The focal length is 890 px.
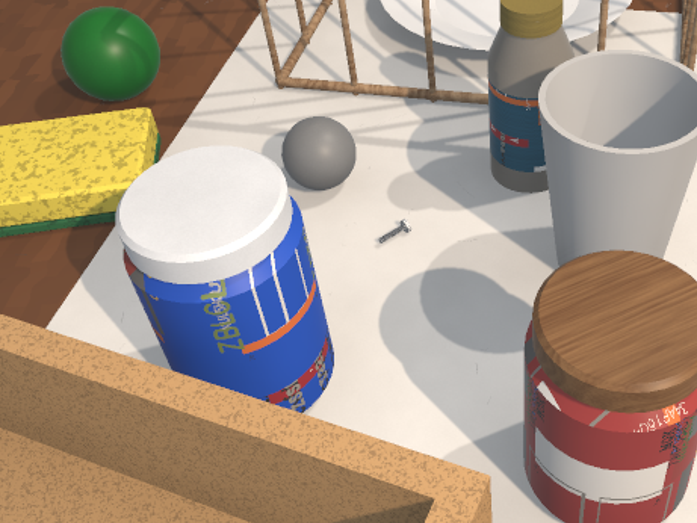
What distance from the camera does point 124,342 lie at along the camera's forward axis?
434mm

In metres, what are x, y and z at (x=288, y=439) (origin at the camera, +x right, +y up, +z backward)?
(-0.019, -0.057, -0.295)

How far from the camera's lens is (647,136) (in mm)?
400

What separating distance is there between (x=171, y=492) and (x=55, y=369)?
7.5 cm

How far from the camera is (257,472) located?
31.8 cm

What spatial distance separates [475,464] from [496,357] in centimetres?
5.5

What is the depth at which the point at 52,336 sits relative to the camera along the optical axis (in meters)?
0.34

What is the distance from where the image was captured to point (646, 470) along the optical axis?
29.3cm

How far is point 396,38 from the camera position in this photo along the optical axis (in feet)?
1.92

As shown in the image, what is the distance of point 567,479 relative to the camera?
1.019 ft

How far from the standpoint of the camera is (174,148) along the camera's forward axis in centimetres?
53.2

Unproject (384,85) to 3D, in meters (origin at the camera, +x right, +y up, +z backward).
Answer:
(0.022, 0.108, -0.539)

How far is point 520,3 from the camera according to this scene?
403 mm

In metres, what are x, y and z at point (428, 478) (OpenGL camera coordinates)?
(0.025, -0.067, -0.278)
